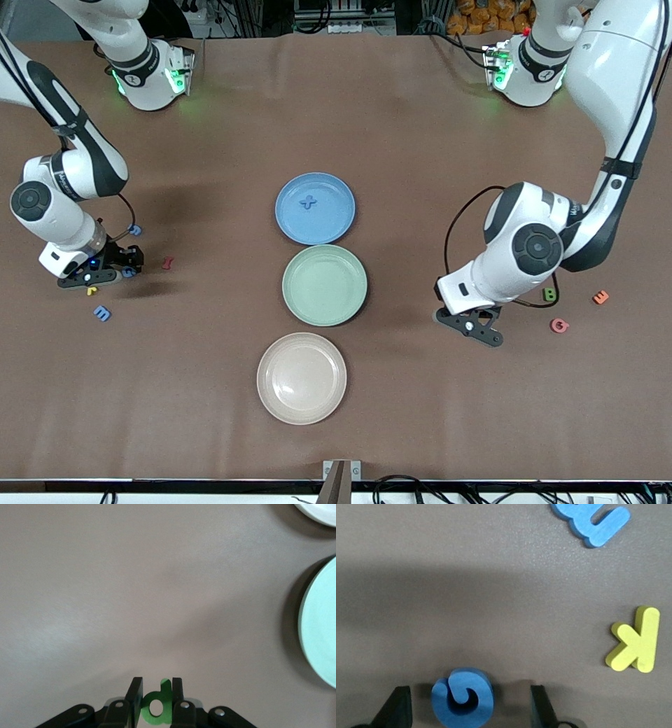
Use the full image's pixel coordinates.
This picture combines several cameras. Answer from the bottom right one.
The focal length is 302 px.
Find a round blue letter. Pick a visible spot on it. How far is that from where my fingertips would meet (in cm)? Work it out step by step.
Where the fingertips would meet: at (470, 697), depth ~ 16.4 cm
Round blue letter: at (463, 699), depth ~ 15.4 cm
Forward = object depth - fingertip depth = 15.4 - 16.4 = -1.0 cm
Right of the fingertips ~ -0.3 cm
Down from the fingertips ~ -0.3 cm
Straight-line distance = sqrt(forward**2 + right**2 + down**2) = sqrt((-1.0)**2 + (-0.3)**2 + (-0.3)**2) = 1.1 cm
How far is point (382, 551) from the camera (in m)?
0.154
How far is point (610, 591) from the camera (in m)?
0.156
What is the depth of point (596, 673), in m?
0.158
